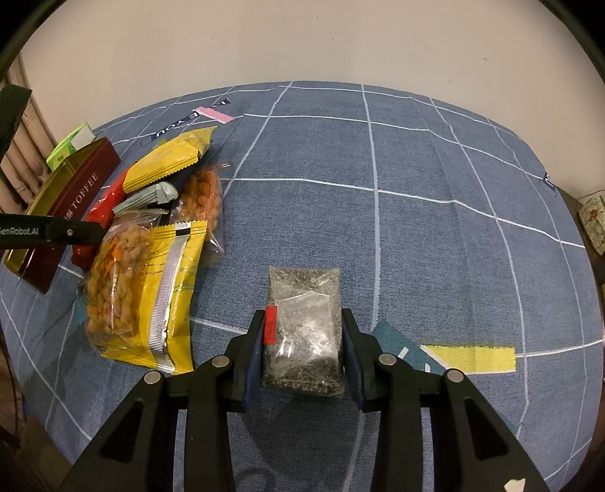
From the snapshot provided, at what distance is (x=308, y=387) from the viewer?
0.285ft

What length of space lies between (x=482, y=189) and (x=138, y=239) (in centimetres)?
29.8

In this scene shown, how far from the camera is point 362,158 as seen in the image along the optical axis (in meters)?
0.200

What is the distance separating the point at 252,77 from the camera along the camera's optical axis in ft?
1.120

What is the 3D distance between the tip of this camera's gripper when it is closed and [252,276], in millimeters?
43

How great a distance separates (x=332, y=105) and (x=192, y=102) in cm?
27.1

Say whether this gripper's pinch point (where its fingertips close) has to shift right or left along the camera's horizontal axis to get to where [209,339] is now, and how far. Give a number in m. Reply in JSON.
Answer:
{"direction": "left", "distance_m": 0.055}

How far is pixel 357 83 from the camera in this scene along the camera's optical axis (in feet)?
1.047

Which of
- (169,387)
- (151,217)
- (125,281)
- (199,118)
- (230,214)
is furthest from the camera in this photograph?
(199,118)

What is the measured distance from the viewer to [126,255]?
11.3 cm

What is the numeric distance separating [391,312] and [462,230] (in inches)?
3.76

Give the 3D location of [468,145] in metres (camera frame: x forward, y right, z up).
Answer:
(0.219, 0.217, 0.145)

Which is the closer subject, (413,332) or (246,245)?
(413,332)

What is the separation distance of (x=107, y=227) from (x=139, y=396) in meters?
0.145

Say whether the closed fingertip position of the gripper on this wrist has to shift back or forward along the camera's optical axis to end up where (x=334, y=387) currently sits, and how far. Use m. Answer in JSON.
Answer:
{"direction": "back", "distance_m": 0.042}

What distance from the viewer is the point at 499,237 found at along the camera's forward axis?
147mm

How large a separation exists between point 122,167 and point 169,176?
0.199 meters

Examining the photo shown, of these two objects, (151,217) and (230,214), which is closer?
(151,217)

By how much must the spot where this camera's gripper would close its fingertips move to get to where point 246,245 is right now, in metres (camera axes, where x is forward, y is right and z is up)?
(0.027, -0.038, 0.045)

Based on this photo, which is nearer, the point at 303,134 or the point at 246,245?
the point at 246,245

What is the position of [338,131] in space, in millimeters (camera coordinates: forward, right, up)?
(227, 41, 138)

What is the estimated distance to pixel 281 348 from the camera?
9.5 cm

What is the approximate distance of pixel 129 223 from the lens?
0.129 metres

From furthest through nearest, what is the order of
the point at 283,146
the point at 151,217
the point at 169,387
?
the point at 283,146 > the point at 151,217 > the point at 169,387

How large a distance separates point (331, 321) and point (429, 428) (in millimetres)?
87

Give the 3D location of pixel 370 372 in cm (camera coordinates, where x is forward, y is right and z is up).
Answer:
(7.2, 2.4, -4.0)

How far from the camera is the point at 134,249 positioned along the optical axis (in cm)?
11.9
